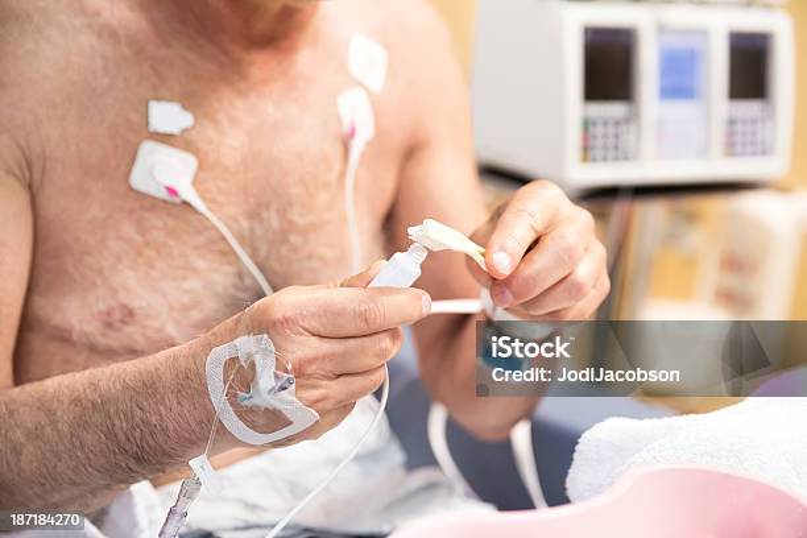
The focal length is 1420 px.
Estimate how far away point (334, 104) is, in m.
1.199
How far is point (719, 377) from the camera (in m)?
1.120
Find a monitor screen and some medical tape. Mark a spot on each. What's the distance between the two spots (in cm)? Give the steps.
Monitor screen: pixel (609, 65), depth ≈ 208.9 cm
Medical tape: pixel (259, 392), depth ≈ 95.3 cm
Offset in the image plane ≈ 55.4 cm
Depth offset = 208.9 - 95.3 = 113.6 cm
Straight-line distance = √(offset in the image plane² + depth offset²) = √(55.4² + 113.6²) = 126.4 cm
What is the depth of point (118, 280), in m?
1.110
